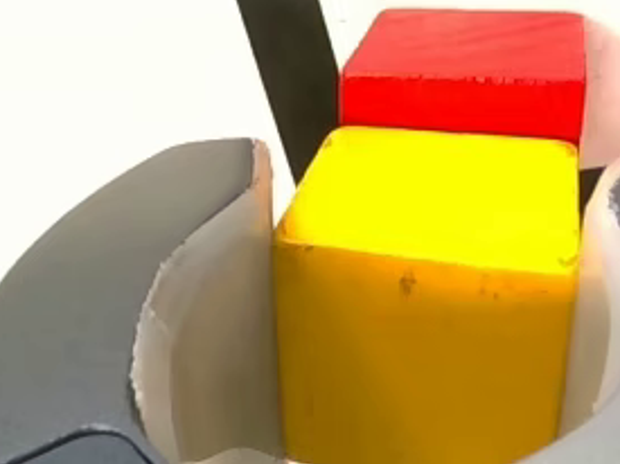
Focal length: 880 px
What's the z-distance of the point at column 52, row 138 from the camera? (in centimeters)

21.9 centimeters

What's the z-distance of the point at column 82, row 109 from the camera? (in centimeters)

21.3 centimeters

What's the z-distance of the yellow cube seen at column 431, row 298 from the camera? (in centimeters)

10.9 centimeters

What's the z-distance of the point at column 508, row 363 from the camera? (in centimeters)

11.0 centimeters

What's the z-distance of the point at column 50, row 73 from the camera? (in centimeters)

21.0 centimeters

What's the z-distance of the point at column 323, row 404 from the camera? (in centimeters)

12.0 centimeters

